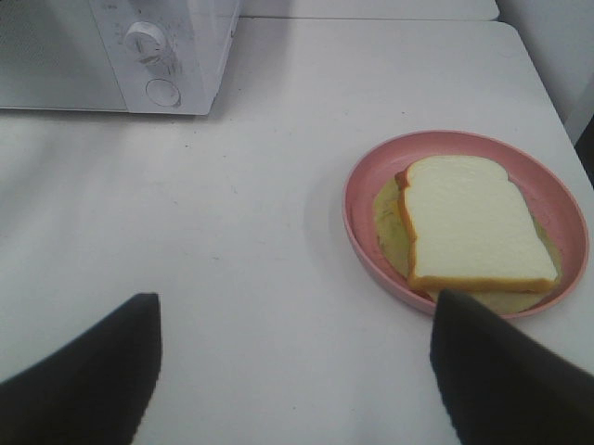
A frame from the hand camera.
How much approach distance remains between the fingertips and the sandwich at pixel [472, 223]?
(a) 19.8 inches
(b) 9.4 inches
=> (b)
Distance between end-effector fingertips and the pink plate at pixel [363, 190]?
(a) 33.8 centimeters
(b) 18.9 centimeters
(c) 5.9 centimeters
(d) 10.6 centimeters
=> (a)
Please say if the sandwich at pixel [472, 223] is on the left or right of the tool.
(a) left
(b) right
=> (b)
